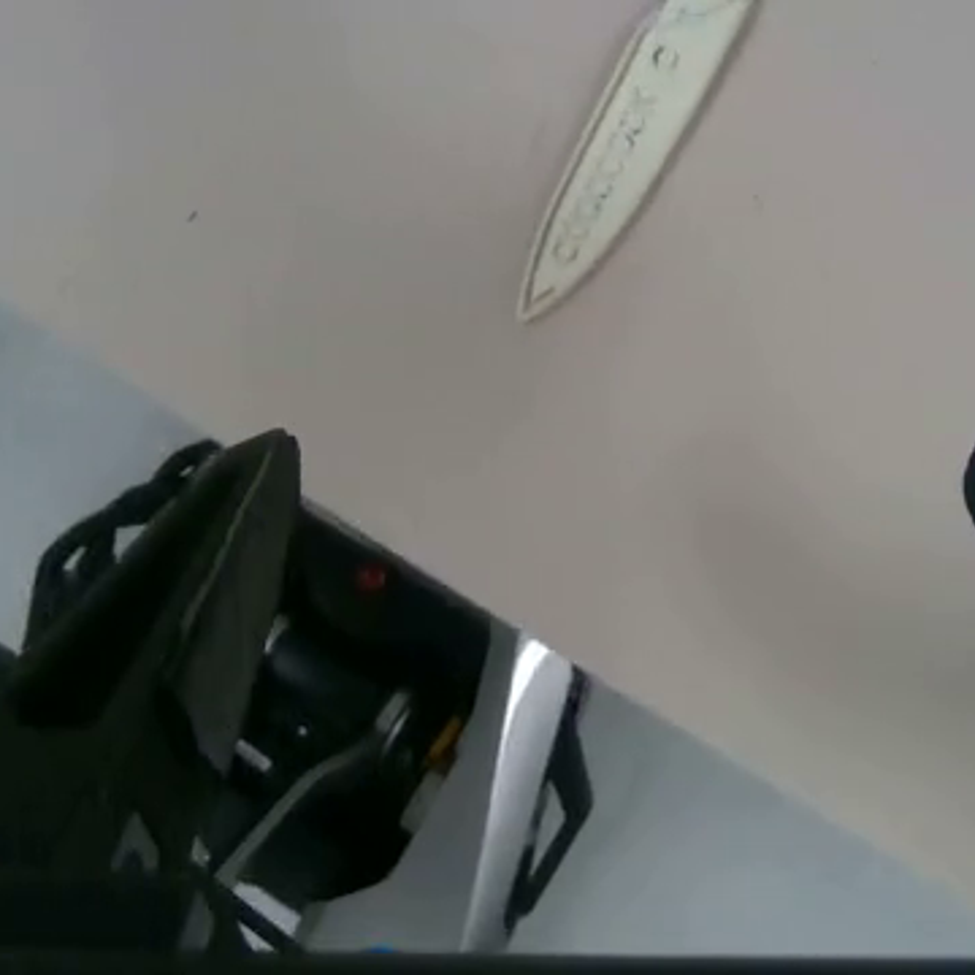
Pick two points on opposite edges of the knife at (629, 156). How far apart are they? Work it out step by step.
Physical size: about 2.9 cm
Opposite edges: (582, 132), (661, 173)
Size in the image = sqrt((661 - 582)^2 + (173 - 132)^2) = 89 px
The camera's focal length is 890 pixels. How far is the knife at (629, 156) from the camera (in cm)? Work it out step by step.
Distance from the camera = focal length * physical size / size in the image = 890 * 2.9 / 89 = 29.0 cm
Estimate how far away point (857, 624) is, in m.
0.267
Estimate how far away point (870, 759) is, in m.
0.265
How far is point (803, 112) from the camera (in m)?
0.275
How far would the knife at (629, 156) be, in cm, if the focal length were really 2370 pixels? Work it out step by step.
Distance from the camera = focal length * physical size / size in the image = 2370 * 2.9 / 89 = 77.2 cm
